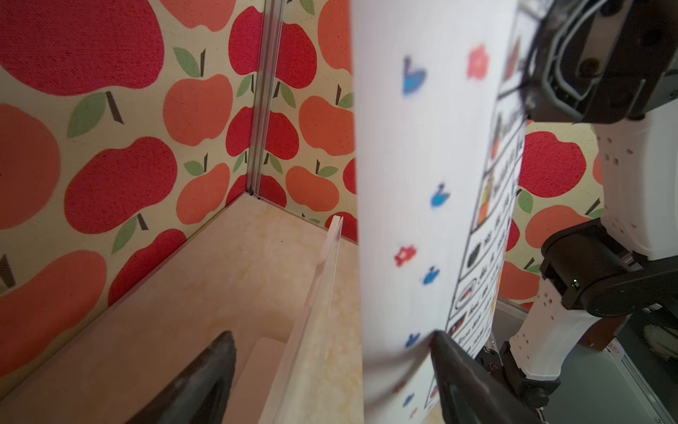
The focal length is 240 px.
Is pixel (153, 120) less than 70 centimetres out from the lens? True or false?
true

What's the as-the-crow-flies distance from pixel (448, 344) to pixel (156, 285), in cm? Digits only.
55.7

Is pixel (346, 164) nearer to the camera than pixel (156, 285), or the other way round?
pixel (156, 285)

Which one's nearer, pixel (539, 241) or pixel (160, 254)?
pixel (160, 254)

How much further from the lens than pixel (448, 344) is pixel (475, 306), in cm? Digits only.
3.5

